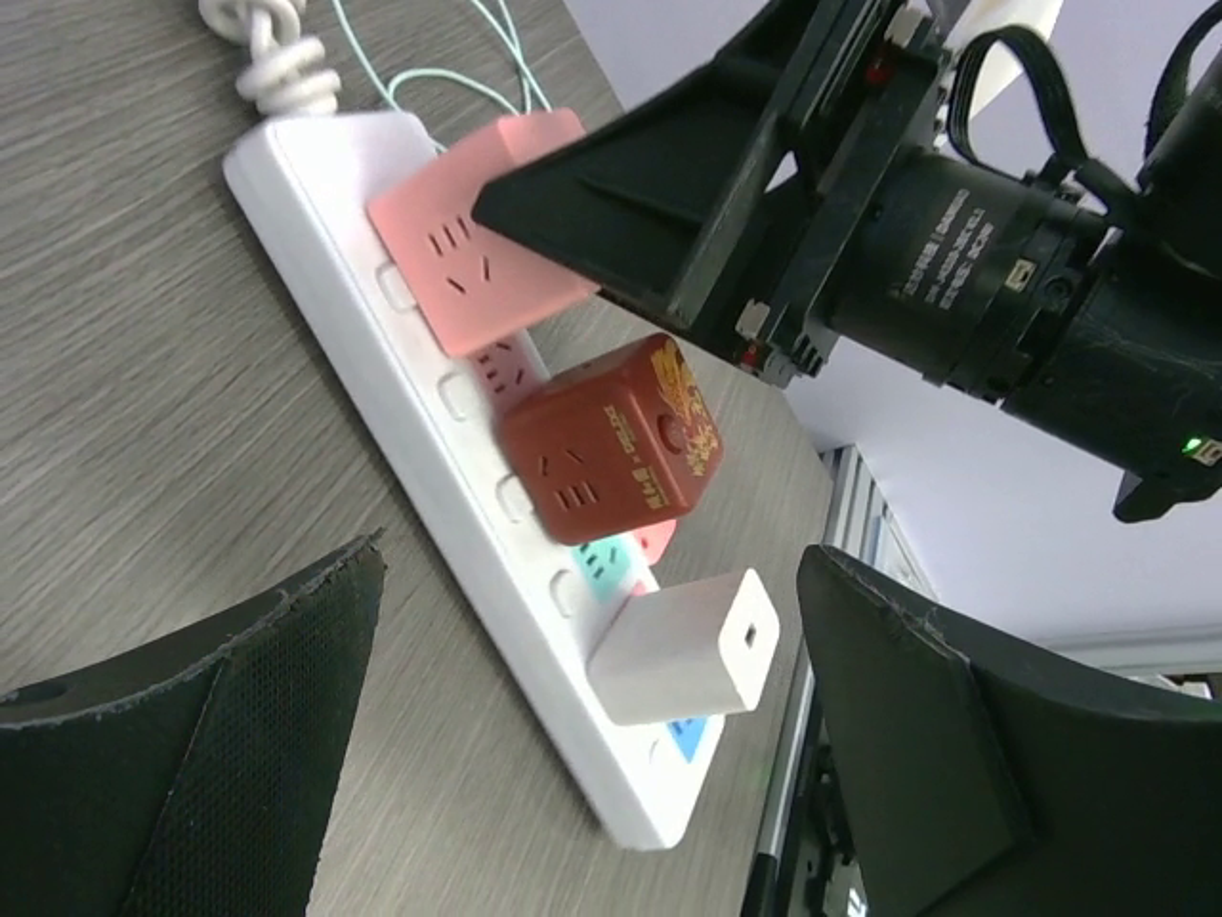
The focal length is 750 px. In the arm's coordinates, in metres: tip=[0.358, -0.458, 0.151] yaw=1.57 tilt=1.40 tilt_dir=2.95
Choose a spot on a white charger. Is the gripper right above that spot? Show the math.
White charger: pixel (684, 650)
Going straight down, the gripper lands at: (273, 642)
Gap right in the image: about 0.110 m
Gap up in the image: about 0.004 m
Image right, in the arm's axes = (cos(yaw), sin(yaw)) = (cos(1.57), sin(1.57)) = (0.001, 1.000)
Image up, in the arm's axes = (-sin(yaw), cos(yaw)) = (-1.000, 0.001)
Move = gap right * image right + gap up * image up = 0.110 * (0.001, 1.000) + 0.004 * (-1.000, 0.001) = (-0.004, 0.110) m
New position = tip + move = (0.358, -0.458) + (-0.004, 0.110) = (0.354, -0.348) m
Length of the move = sqrt((-0.004)^2 + 0.110^2) = 0.110 m
Lined up (within 0.02 m)? 0.110 >= 0.02, so no
